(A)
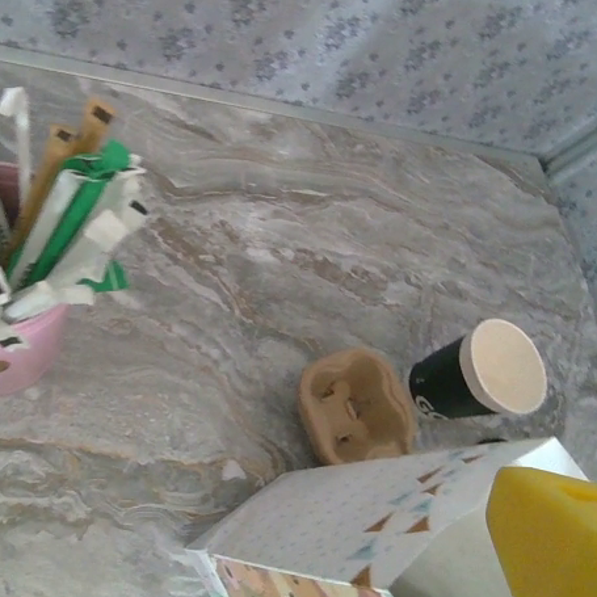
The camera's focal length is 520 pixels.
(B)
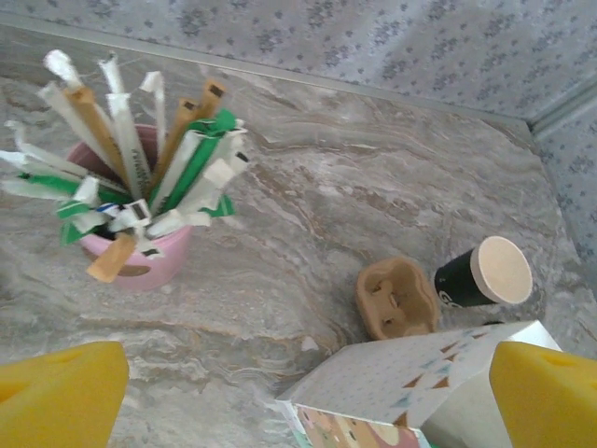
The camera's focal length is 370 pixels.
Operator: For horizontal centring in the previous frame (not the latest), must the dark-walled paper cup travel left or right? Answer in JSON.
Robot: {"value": "left"}
